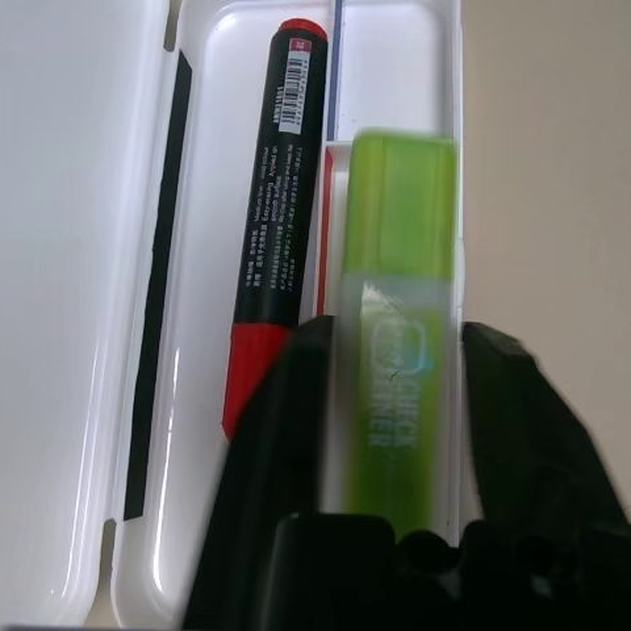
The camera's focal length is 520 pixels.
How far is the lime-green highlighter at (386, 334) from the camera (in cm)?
12.4
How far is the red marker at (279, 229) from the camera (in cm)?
14.3
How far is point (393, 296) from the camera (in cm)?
12.1
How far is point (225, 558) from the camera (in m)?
0.063
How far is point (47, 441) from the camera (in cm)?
12.9
